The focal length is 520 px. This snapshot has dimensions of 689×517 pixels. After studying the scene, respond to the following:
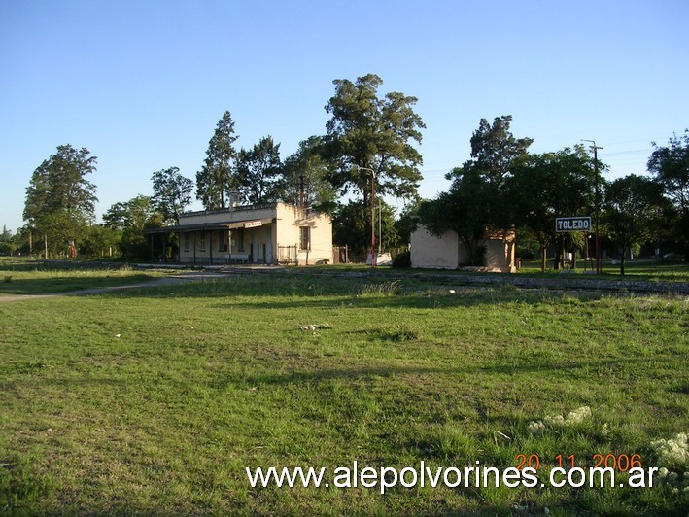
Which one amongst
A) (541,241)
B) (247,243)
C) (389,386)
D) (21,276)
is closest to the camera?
(389,386)

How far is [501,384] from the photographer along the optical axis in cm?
602

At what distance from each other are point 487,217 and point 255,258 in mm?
24544

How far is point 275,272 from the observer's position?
106ft

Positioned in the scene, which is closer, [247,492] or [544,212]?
[247,492]

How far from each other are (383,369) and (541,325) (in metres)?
4.52

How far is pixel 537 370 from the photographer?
21.9 ft

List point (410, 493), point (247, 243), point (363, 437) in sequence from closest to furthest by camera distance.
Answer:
point (410, 493)
point (363, 437)
point (247, 243)

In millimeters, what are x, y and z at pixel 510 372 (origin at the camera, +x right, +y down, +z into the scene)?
(2118, 1455, 6580)

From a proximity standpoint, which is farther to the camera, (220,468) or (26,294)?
(26,294)

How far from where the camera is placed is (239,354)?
8.17m

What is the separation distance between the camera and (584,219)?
27941mm

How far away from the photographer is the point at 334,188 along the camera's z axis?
204ft

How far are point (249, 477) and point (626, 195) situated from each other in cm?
3224

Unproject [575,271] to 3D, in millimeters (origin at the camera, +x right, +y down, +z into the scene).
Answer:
(14346, 811, 32018)

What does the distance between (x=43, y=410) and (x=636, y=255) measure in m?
82.4

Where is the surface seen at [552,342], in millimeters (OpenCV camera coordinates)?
(3407, 1376, 8458)

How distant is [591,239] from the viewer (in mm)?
58130

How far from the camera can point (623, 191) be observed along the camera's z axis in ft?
101

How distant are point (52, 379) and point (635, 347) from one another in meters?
8.39

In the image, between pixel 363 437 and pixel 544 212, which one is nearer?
pixel 363 437

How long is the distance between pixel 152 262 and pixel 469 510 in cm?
5494

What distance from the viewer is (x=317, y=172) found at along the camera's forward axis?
72.5m
